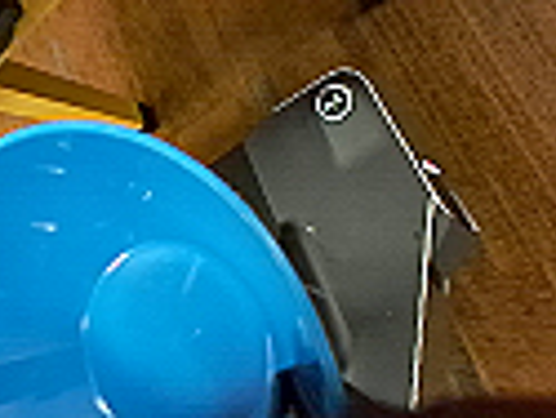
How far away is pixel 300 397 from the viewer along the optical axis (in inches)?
4.31

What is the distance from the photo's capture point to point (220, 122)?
103.6 cm

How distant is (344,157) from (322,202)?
7.3 centimetres

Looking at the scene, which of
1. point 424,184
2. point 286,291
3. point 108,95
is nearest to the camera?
point 286,291

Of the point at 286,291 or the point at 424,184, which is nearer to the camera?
the point at 286,291

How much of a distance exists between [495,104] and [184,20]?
2.592ft

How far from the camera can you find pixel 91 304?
0.185m

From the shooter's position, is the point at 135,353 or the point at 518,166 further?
the point at 518,166

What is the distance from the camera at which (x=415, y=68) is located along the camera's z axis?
2.719 ft

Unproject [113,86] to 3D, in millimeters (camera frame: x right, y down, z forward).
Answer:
(-510, -380, 1205)

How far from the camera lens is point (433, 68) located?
0.816 metres

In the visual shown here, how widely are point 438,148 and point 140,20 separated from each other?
0.904m

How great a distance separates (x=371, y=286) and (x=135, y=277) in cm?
43.9

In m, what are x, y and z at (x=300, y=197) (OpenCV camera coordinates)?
(0.033, -0.017, 0.628)

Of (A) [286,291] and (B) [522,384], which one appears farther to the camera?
(B) [522,384]

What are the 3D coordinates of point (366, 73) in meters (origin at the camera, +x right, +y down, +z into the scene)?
(0.186, -0.287, 0.868)

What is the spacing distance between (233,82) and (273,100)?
12.8 cm

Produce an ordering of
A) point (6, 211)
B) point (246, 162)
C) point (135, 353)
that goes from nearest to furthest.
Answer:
point (6, 211), point (135, 353), point (246, 162)

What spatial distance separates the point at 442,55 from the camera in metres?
0.808

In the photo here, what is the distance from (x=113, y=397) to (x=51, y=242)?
75 mm

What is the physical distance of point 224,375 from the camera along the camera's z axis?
15.6cm

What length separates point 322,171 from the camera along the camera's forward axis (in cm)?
61.2

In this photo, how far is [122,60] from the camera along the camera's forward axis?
3.897ft
